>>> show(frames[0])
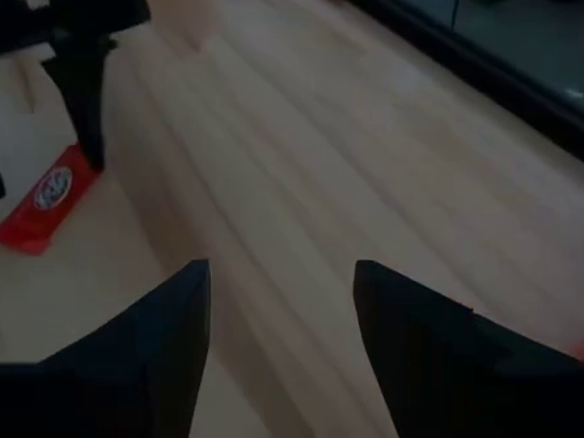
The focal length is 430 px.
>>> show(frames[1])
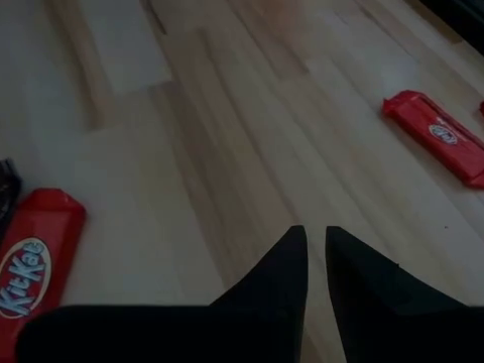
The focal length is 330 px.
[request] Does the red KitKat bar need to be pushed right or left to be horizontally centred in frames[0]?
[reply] Right.
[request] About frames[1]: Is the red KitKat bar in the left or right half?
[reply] Left.
